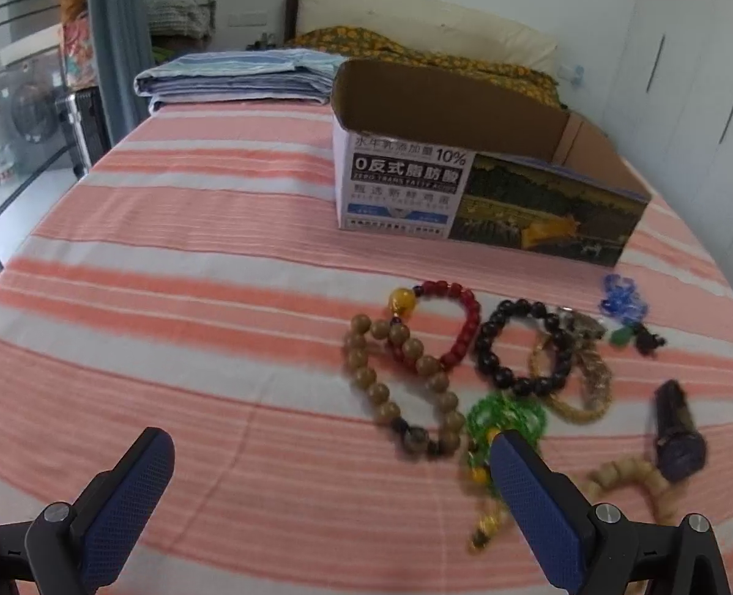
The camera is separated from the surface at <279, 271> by 24.5 centimeters.
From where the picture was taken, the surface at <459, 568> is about 13.3 centimeters away.
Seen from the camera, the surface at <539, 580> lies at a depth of 12.8 centimeters.
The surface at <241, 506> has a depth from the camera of 14.0 centimeters.
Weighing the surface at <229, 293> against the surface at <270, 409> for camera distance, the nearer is the surface at <270, 409>.
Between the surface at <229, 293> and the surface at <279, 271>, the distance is 3.7 centimeters.
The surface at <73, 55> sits 104.4 centimeters from the camera.
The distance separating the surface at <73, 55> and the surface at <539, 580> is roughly 207.4 centimeters.
